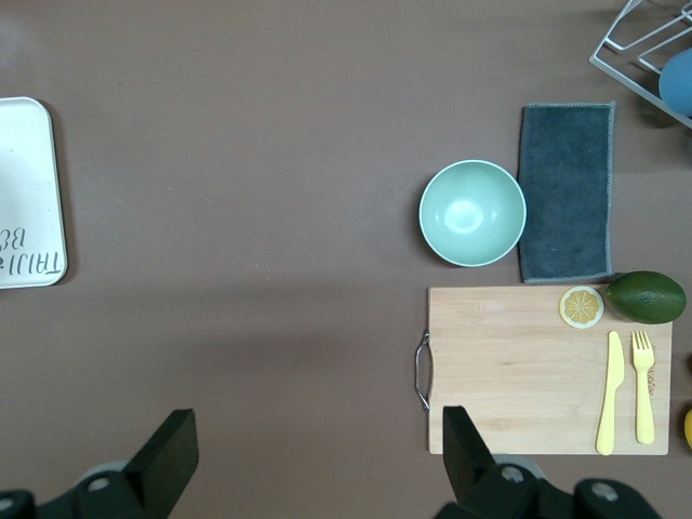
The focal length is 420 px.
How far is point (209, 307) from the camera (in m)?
0.595
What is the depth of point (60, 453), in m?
0.616
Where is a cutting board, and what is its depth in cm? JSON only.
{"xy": [524, 372], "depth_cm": 57.5}
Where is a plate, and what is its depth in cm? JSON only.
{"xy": [32, 237], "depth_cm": 59.5}
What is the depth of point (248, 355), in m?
0.597
